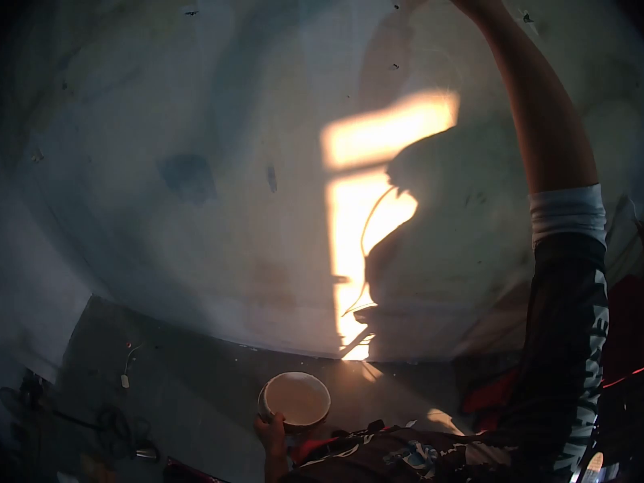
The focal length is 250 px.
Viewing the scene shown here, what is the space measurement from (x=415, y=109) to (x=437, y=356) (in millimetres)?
1357

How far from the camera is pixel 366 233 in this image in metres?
0.681

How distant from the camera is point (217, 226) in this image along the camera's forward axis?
2.414 ft

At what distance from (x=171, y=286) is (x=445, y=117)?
49.73 inches

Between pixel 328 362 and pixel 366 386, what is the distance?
300mm

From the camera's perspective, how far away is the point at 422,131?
44.8 centimetres

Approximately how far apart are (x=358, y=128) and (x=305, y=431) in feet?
2.324

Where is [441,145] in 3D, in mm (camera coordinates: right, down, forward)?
(261, -209, 465)

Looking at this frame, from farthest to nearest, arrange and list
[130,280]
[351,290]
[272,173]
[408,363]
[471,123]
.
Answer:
1. [408,363]
2. [130,280]
3. [351,290]
4. [272,173]
5. [471,123]

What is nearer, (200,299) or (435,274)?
(435,274)

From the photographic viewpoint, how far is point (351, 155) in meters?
0.515

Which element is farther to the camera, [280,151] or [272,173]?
[272,173]

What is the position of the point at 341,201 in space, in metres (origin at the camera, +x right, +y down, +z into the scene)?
(0.049, -0.101, 0.613)

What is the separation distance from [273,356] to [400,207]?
1387 millimetres

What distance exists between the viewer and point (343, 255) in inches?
29.87

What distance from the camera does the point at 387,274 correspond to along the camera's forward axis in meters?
0.791

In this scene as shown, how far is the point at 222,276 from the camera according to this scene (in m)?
0.918

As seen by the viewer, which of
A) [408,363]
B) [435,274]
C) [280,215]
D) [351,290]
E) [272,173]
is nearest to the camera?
[272,173]

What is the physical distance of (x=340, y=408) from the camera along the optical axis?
4.043 ft

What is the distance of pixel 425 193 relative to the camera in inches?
22.07

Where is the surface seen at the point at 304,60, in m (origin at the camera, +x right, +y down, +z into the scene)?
(-0.033, -0.340, 0.374)

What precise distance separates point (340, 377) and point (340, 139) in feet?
4.607

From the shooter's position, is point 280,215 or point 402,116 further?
point 280,215
